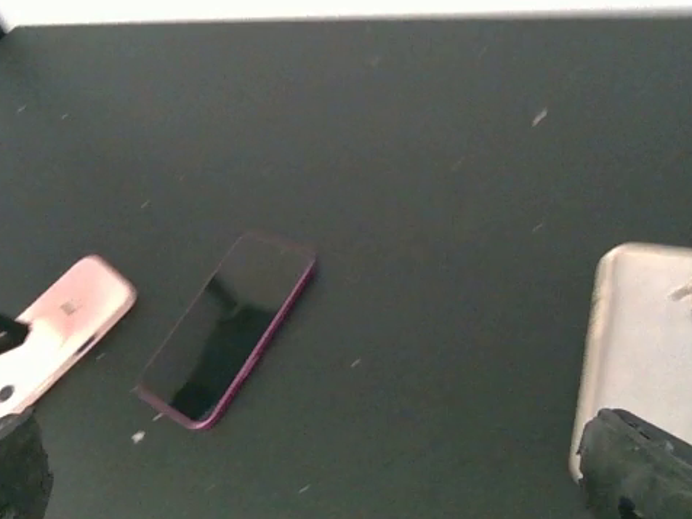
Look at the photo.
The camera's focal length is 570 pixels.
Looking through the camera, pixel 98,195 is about 53.4cm away.
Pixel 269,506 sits 32.9cm from the camera.
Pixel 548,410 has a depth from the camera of 32.8cm.
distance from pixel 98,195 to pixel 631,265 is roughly 45.5cm
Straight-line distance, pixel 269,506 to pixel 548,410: 16.7cm.
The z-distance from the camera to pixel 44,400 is 40.6cm.
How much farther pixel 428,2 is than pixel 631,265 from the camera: 21.4cm.
